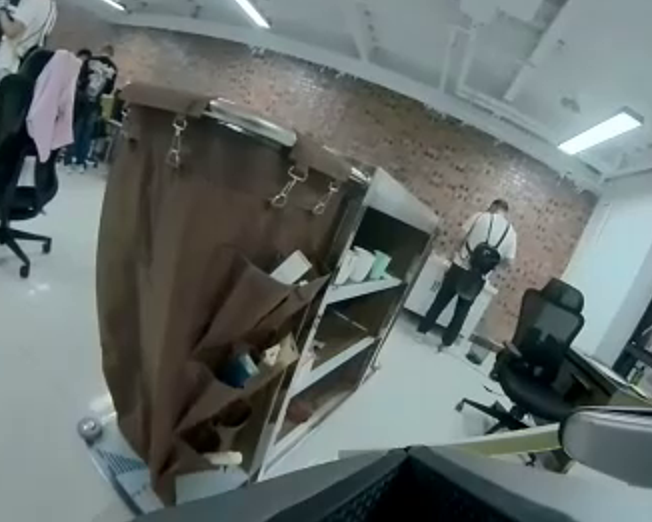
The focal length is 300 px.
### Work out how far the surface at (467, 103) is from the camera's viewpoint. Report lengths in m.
3.14 metres

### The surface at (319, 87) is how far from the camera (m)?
3.74 metres

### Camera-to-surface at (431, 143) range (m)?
3.30 metres

